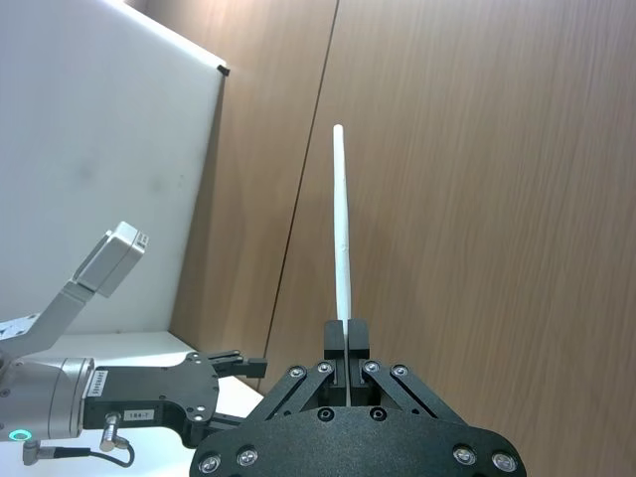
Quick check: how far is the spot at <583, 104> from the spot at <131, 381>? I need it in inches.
Roughly 21.2 in.
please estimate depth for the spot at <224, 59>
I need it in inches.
36.7 in, roughly.
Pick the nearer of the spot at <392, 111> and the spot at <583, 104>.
Going with the spot at <583, 104>.
